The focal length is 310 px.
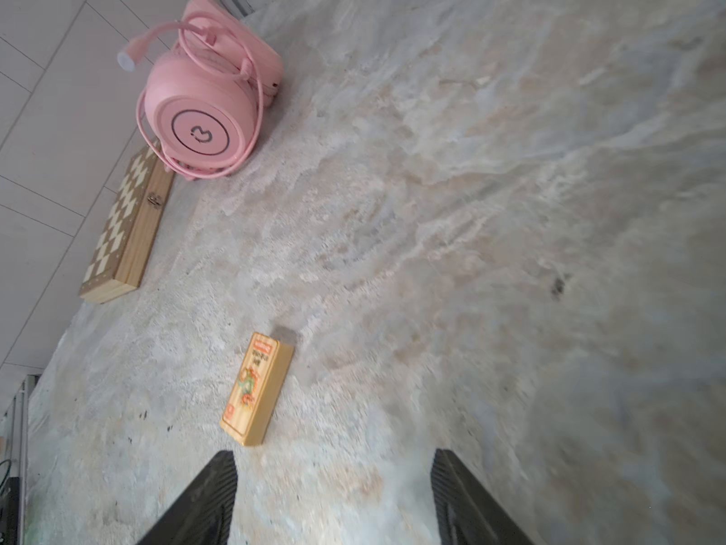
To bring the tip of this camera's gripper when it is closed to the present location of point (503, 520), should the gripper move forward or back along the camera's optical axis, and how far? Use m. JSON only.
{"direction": "back", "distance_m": 0.024}

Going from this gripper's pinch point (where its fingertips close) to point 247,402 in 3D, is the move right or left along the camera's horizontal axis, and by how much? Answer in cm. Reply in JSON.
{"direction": "left", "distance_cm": 6.0}

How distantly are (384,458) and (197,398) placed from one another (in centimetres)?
16.3

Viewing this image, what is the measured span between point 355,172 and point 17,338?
65.7 centimetres

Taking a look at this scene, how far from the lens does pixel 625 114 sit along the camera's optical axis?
0.15m

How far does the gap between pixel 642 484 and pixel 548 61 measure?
0.601ft

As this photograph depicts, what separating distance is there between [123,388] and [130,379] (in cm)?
1.5

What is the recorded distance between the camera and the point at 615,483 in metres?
0.10

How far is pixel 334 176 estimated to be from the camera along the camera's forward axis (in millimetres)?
239

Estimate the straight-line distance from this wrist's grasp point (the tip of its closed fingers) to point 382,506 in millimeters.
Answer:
61

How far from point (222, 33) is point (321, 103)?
0.10 meters

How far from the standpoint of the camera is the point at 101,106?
47.6 centimetres

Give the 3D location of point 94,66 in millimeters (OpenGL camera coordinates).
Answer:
(-422, 303, -460)

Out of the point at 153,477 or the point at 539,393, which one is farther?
the point at 153,477

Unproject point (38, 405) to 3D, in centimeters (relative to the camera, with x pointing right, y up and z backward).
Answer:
(-50.3, -19.1, -41.0)

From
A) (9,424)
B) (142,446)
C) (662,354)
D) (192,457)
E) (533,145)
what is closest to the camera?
(662,354)

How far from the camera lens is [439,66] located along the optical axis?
22.4cm

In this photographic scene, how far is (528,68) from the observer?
18.5 cm

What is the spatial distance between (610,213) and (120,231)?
1.614 ft

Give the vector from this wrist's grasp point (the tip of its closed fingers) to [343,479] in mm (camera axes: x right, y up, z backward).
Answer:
(1, -39, -54)

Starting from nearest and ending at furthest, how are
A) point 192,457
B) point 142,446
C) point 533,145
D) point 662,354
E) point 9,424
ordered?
point 662,354 → point 533,145 → point 192,457 → point 142,446 → point 9,424

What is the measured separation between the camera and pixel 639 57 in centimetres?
15.7

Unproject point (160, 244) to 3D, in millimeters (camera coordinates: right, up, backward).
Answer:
(-265, 34, -375)

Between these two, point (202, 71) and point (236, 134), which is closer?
point (202, 71)

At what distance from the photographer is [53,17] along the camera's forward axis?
0.42 metres

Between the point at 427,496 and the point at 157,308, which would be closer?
the point at 427,496

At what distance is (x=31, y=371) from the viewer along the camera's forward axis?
19.11 inches
